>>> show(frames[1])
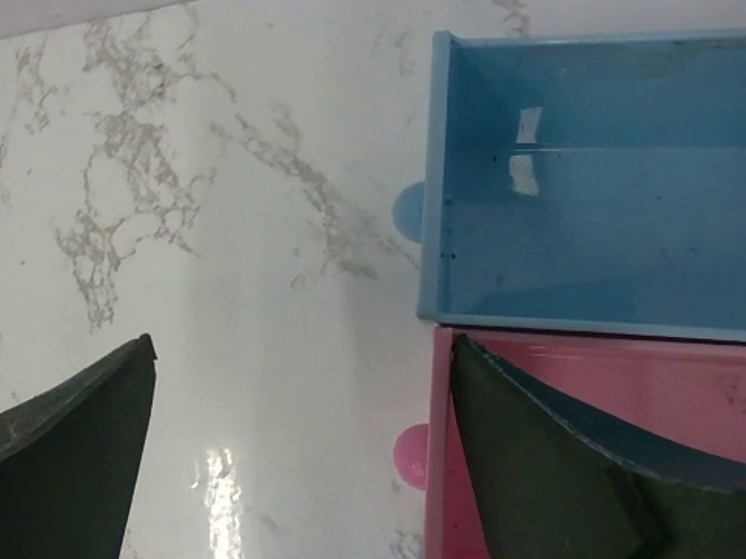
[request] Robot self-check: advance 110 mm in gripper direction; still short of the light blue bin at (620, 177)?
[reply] no
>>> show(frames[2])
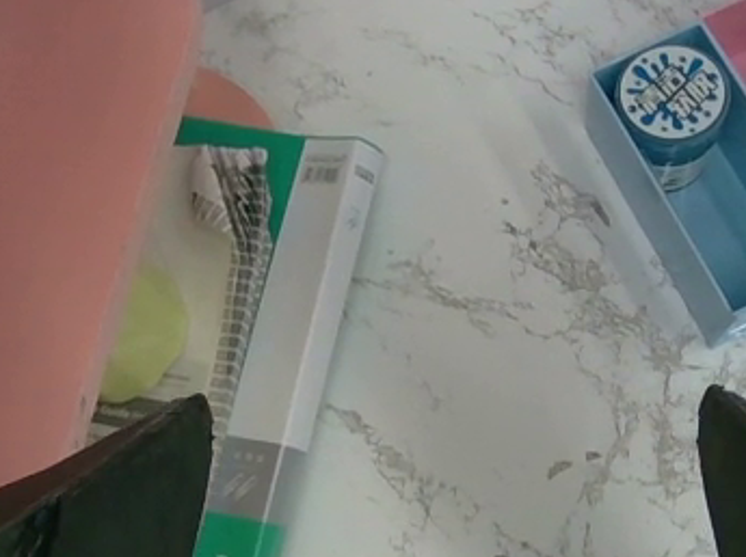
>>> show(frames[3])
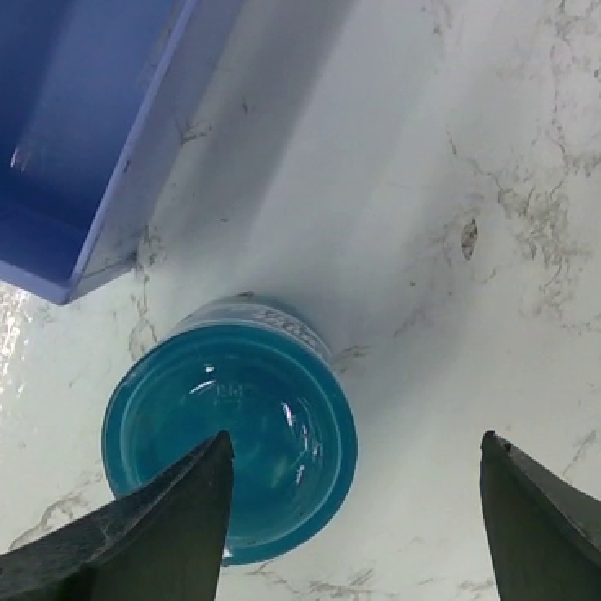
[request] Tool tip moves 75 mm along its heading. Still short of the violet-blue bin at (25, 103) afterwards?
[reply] yes
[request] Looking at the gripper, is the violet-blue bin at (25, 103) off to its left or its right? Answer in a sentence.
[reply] The answer is left.
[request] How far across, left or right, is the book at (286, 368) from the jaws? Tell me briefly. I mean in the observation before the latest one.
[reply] Maybe 95 mm to the left.
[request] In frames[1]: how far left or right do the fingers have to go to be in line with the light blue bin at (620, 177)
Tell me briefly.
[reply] About 107 mm to the right.
